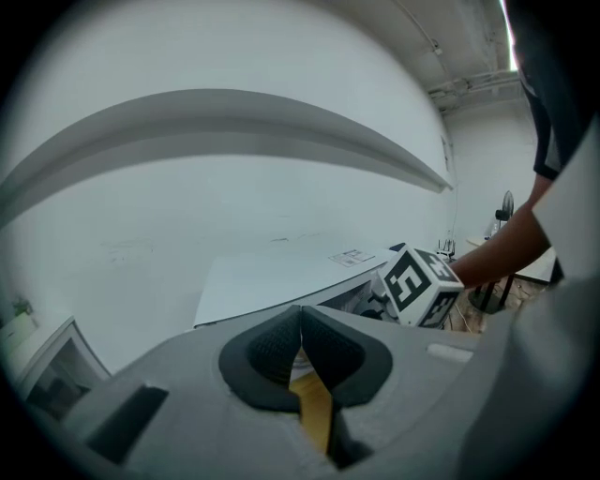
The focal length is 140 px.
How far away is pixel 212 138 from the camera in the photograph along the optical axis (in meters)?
0.40

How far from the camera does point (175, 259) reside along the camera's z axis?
1.350ft

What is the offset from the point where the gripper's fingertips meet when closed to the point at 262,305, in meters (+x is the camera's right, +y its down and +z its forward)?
(-0.056, 0.034, 0.060)

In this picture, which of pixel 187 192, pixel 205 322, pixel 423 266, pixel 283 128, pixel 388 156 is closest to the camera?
pixel 423 266

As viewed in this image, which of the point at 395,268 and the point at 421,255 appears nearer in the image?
the point at 421,255

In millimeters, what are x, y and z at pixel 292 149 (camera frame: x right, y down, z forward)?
(-31, -376, 545)

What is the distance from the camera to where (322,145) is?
0.60m

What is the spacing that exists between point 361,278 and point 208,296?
0.26 m

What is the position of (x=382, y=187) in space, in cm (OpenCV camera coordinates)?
(54.8, -34.1, 84.4)

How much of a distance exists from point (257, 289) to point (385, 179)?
1.04 m

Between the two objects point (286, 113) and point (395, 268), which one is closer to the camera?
point (395, 268)

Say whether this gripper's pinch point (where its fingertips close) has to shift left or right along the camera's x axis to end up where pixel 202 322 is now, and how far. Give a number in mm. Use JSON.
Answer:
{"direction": "left", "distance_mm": 130}

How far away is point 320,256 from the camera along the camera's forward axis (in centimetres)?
34.2

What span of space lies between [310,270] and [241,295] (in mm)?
133

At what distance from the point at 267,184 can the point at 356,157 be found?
54.0cm

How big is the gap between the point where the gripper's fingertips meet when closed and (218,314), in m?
0.13

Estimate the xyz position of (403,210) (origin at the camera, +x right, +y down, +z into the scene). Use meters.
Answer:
(0.865, -0.229, 1.024)

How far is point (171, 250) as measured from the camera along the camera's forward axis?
1.313 ft

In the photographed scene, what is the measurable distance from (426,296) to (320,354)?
11.0 cm

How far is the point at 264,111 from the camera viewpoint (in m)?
0.40

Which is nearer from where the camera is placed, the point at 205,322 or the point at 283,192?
the point at 205,322

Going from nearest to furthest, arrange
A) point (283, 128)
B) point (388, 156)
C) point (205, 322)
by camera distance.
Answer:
point (205, 322), point (283, 128), point (388, 156)

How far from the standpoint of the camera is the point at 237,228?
50.1 centimetres

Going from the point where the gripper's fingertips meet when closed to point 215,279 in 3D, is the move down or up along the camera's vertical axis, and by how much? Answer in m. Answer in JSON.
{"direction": "down", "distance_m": 0.030}

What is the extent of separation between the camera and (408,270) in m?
0.13

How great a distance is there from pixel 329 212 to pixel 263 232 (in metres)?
0.33

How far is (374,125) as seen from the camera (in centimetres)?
53.2
